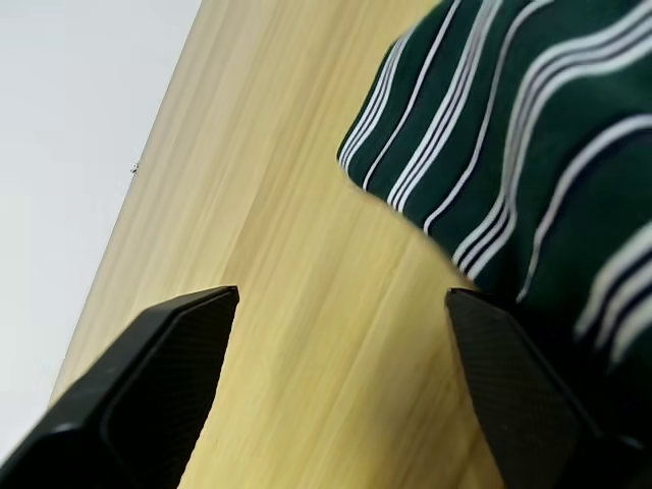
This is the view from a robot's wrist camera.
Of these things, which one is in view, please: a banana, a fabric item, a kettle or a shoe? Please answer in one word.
Fabric
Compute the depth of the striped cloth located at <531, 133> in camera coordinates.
Depth: 8.2 centimeters.
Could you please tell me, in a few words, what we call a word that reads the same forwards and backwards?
A palindrome
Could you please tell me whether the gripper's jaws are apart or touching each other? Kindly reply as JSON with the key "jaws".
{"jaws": "apart"}
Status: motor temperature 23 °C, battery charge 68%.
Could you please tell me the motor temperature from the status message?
The motor temperature is 23 °C.
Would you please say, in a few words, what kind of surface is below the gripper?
A light wood-grain surface
